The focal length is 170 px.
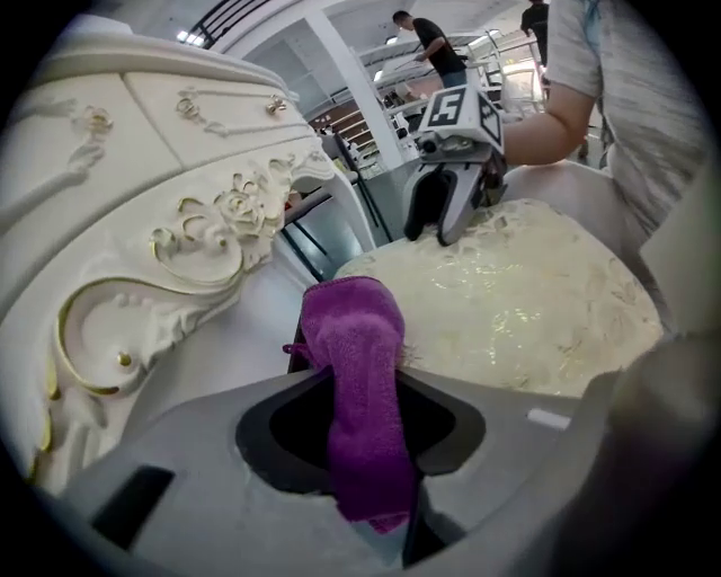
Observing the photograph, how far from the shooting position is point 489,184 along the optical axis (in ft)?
0.547

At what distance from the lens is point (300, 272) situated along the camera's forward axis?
73.3 centimetres

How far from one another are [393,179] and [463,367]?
83.23 inches

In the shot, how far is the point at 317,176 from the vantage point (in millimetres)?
265

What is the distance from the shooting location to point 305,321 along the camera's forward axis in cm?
11.3

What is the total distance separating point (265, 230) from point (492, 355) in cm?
19.7

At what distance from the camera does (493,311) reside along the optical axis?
11.3 cm

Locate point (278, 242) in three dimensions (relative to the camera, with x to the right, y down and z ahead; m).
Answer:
(-0.345, -0.173, 0.651)

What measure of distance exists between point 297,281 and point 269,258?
0.667 meters

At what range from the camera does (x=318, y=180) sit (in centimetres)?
27.9

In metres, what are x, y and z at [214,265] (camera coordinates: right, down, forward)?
(-0.082, -0.011, 0.076)

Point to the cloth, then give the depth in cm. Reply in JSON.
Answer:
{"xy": [358, 362], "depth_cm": 8.9}

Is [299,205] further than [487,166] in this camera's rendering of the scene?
Yes

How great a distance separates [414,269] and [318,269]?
36.15 inches

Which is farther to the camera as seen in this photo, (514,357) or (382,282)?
(382,282)

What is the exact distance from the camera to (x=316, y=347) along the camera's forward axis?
0.105 metres

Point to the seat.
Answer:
(530,305)

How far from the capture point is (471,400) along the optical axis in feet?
0.168

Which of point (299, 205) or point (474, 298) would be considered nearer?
point (474, 298)
